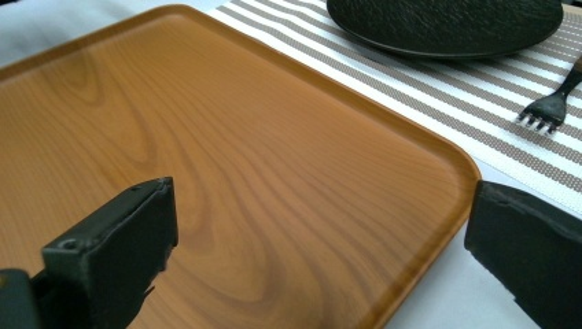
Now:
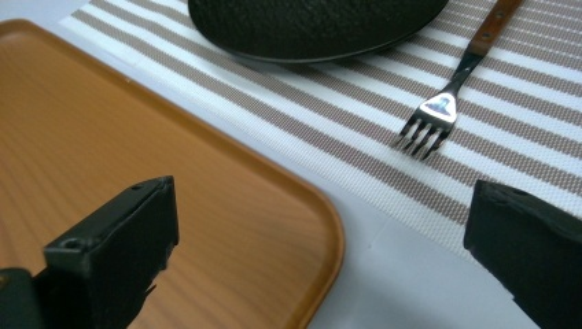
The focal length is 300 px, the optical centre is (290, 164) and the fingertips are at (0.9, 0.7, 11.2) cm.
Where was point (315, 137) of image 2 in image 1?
[437, 115]
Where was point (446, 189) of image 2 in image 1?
[561, 165]
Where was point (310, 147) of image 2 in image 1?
[434, 121]
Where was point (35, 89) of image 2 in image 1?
[192, 53]
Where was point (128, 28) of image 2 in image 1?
[265, 21]
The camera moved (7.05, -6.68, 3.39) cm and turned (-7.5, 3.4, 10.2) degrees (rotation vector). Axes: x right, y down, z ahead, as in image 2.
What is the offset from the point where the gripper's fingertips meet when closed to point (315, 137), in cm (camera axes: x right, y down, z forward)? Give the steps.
Same point in image 1: (437, 115)
Lens distortion: small
Without the rotation = (437, 115) rotated by (7.5, -3.4, -10.2) degrees = (406, 51)
Disparity in x = 406 - 315 = 91 px
Pixels from centre = 406 - 290 = 116 px
Depth = (focal length * move right - pixels from centre * move ahead) / disparity = (300 * 7.05 - 116 * 3.39) / 91 = (2115 - 393.24) / 91 = 1721.76 / 91 = 18.9 cm
Right of the camera = (x - centre x) * depth / focal length = (315 - 290) * 18.9 / 300 = 1.6 cm
Down from the camera = (y - centre y) * depth / focal length = (137 - 164) * 18.9 / 300 = -1.7 cm
Offset = (right, down, depth) - fingertips = (1.6, -1.7, 18.9) - (0.9, 0.7, 11.2) = (0.7, -2.4, 7.7) cm
Between the fingers? no
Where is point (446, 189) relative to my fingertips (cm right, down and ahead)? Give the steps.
Same point in image 1: (561, 165)
Lens distortion: small
Without the rotation = (561, 165) rotated by (7.5, -3.4, -10.2) degrees = (527, 81)
Disparity in y = 81 - 189 = -108 px
Pixels from centre = 81 - 164 = -83 px
Depth = (focal length * move down - pixels from centre * move ahead) / disparity = (300 * (-6.68) - (-83) * 3.39) / (-108) = (-2004 - (-281.37)) / (-108) = -1722.63 / (-108) = 16.0 cm
Right of the camera ~ 8.5 cm
Down from the camera ~ 1.4 cm
Offset = (right, down, depth) - fingertips = (8.5, 1.4, 16.0) - (0.9, 0.7, 11.2) = (7.6, 0.7, 4.8) cm
Between the fingers? no
